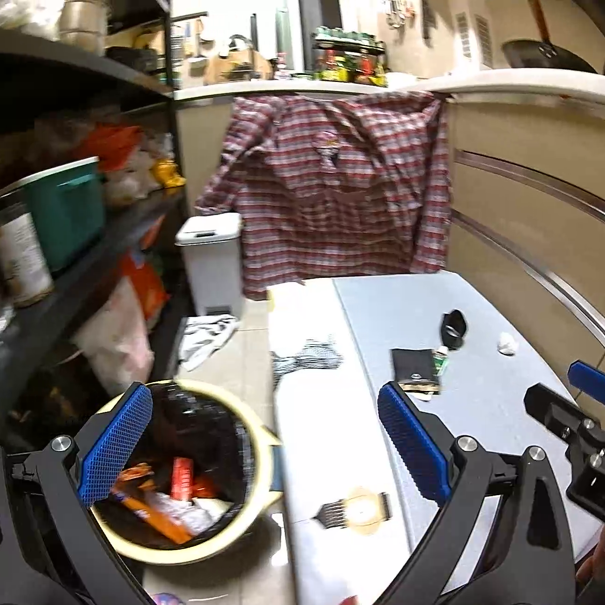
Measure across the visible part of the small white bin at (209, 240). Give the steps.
Actual span ≈ 17.7 cm
Opposite edges: (185, 265), (240, 264)
Span in the image = √((240 − 185)² + (265 − 264)²) = 55 px
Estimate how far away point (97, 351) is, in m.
0.477
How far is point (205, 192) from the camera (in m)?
0.956
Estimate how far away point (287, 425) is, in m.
0.337
